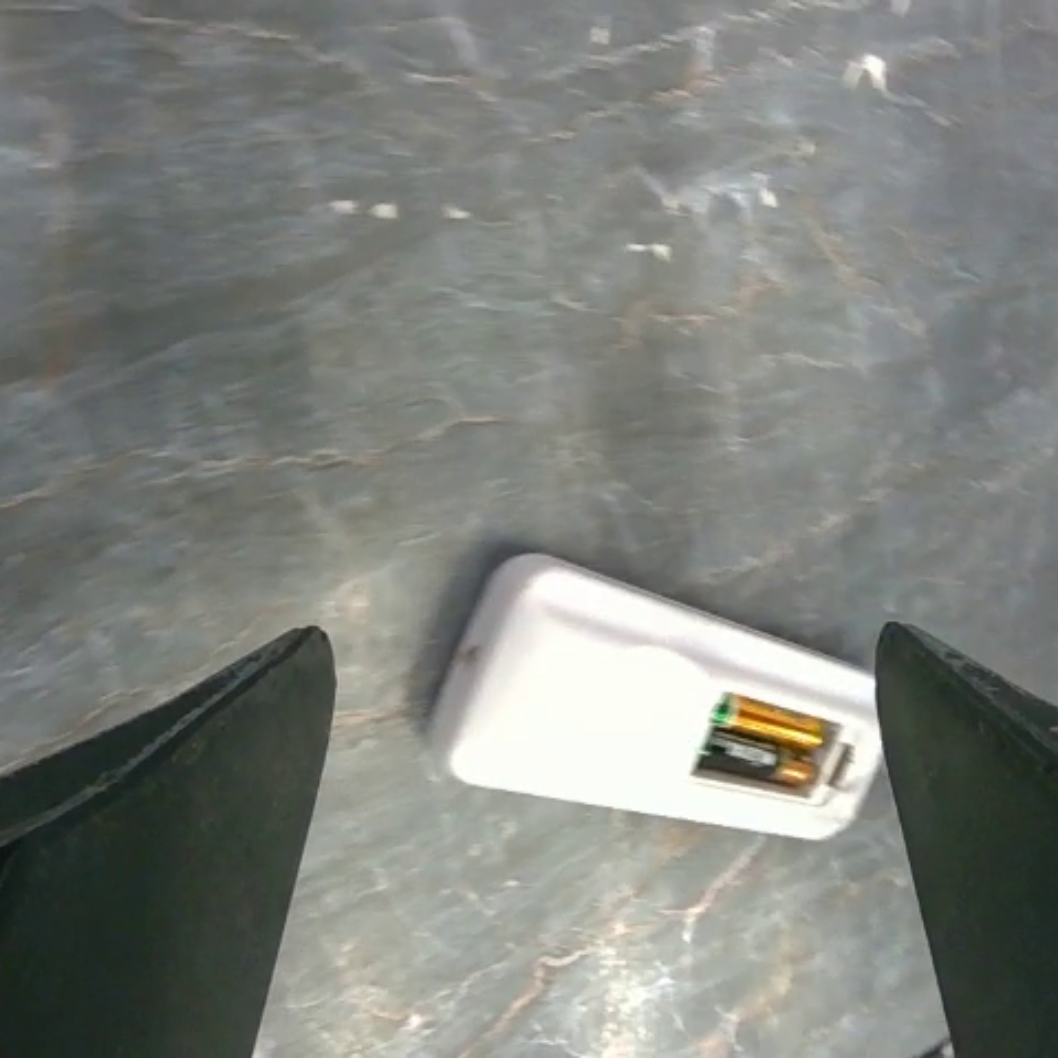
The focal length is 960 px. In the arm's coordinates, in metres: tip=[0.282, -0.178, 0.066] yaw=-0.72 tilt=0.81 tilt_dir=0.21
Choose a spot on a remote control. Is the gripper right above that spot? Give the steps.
Remote control: at (591, 684)
Spot straight below the gripper: (455, 561)
Error right in the image ~ 0.022 m
Error up in the image ~ -0.026 m
Image right, in the arm's axes = (cos(yaw), sin(yaw)) = (cos(-0.72), sin(-0.72)) = (0.752, -0.659)
Image up, in the arm's axes = (-sin(yaw), cos(yaw)) = (0.659, 0.752)
Move = error right * image right + error up * image up = 0.022 * (0.752, -0.659) + (-0.026) * (0.659, 0.752) = (-0.001, -0.034) m
Goal = tip + move = (0.282, -0.178) + (-0.001, -0.034) = (0.281, -0.212) m
Length of the move = sqrt((-0.001)**2 + (-0.034)**2) = 0.034 m
Lined up (within 0.02 m)? 0.034 >= 0.02, so no
